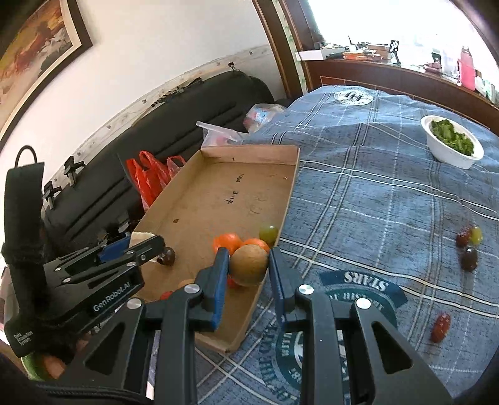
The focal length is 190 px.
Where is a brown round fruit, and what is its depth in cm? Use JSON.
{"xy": [248, 262], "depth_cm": 10.5}
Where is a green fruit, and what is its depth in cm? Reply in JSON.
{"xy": [269, 232], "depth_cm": 21.9}
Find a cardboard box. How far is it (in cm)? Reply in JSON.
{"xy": [227, 189], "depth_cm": 31.5}
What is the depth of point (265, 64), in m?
1.220
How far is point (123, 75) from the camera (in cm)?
83.7
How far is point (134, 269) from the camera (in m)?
0.107
